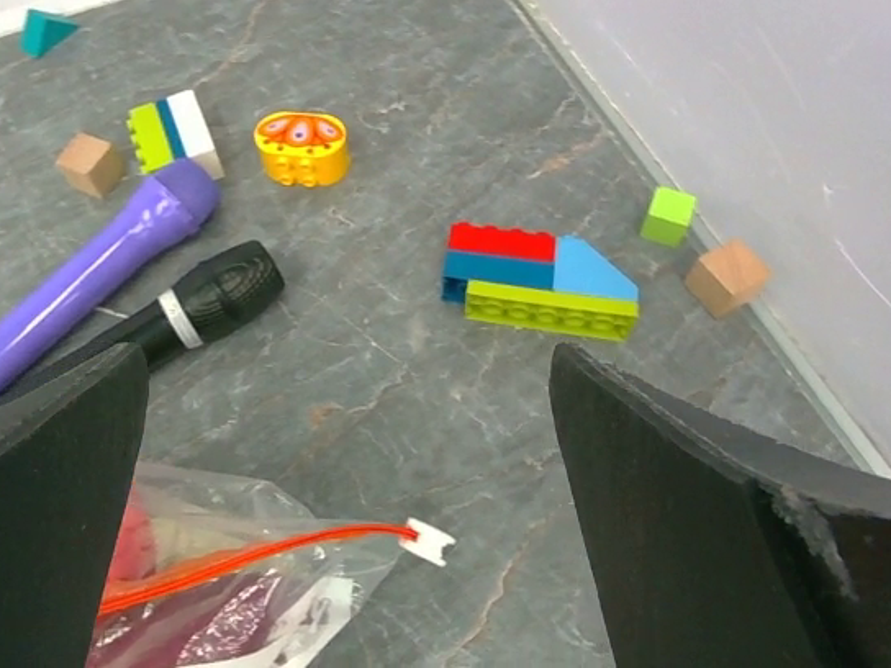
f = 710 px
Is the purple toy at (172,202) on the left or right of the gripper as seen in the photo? Left.
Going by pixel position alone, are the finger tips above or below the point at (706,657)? Above.
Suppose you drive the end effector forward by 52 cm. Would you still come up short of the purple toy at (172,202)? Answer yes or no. no
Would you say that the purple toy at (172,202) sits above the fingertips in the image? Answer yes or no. Yes.
